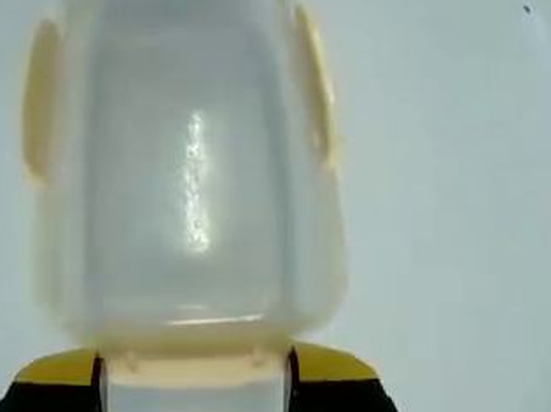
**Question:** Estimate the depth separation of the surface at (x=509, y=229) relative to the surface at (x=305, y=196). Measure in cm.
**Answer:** 3

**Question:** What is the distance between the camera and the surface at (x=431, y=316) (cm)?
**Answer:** 21

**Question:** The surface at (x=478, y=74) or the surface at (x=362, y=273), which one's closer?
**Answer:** surface at (x=362, y=273)

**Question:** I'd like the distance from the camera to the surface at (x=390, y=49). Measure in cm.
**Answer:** 24

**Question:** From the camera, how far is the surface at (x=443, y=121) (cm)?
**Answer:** 24

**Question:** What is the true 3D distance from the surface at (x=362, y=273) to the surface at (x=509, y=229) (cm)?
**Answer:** 13

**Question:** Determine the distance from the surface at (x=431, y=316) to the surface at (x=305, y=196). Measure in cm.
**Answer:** 11

